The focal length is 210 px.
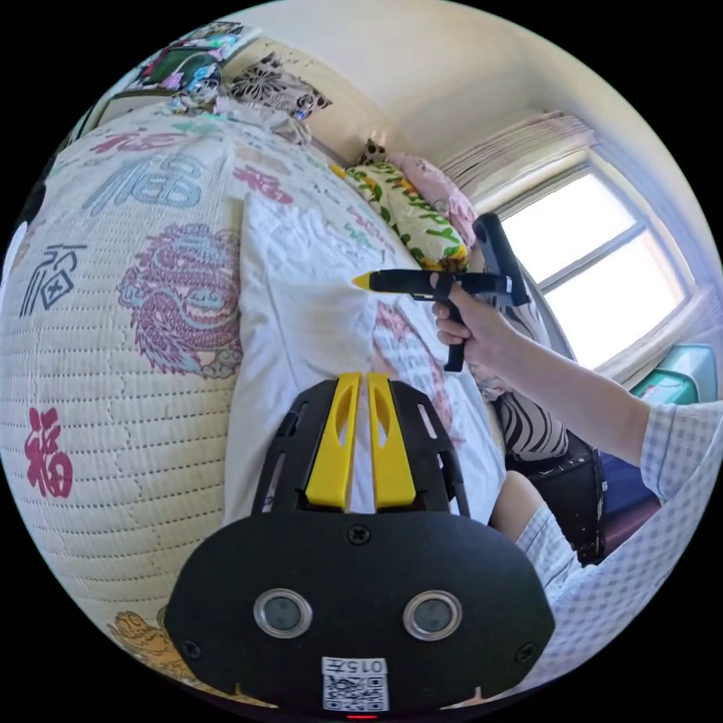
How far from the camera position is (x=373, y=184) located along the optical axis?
3.167 feet

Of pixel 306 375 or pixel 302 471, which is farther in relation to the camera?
pixel 306 375

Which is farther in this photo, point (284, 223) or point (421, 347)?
point (421, 347)

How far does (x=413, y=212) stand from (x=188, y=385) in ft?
4.286

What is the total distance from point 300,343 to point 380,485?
0.151 m

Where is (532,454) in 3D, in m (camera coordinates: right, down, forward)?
(0.664, 0.337, 0.642)

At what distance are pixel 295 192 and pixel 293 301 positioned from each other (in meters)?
0.358

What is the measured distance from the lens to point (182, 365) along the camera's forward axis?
10.8 cm

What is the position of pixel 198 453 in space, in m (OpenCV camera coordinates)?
(-0.100, 0.050, 0.097)

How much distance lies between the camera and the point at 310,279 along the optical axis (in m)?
0.248

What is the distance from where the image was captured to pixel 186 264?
0.419 ft

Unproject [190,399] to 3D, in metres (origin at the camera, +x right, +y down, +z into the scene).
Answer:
(-0.110, 0.019, 0.106)

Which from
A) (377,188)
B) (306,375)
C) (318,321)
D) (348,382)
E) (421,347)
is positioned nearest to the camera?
(348,382)

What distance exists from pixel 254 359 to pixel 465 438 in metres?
0.385

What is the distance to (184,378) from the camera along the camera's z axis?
0.107m

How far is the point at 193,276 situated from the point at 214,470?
150 mm

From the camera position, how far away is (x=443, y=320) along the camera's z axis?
22.8cm

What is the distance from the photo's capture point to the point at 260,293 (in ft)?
0.580

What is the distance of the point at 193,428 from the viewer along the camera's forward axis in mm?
101

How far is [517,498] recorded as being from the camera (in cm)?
44.7

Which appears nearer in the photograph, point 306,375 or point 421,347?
point 306,375

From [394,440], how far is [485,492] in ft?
1.461

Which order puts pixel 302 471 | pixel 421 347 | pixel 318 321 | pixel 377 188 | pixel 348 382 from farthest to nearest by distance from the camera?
pixel 377 188, pixel 421 347, pixel 318 321, pixel 348 382, pixel 302 471
